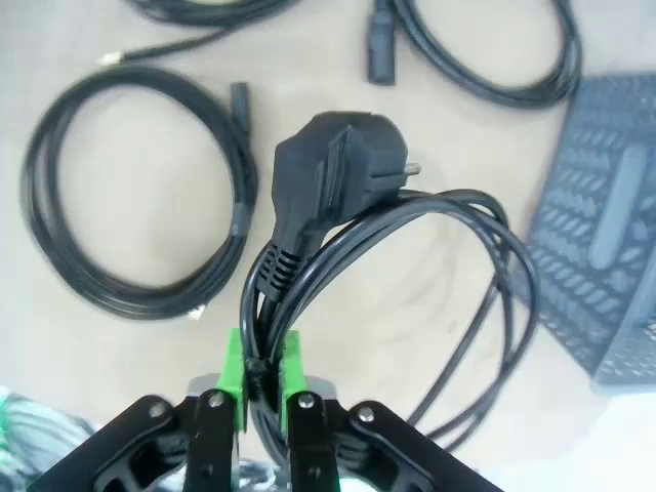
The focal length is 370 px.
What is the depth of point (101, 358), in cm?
26.0
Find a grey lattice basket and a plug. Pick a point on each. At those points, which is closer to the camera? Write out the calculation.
Grey lattice basket: pixel (590, 241), depth ≈ 20.4 cm
Plug: pixel (340, 168), depth ≈ 10.4 cm
Depths: 10.4 < 20.4
Closer: plug
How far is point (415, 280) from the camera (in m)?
0.273
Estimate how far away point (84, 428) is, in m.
0.286
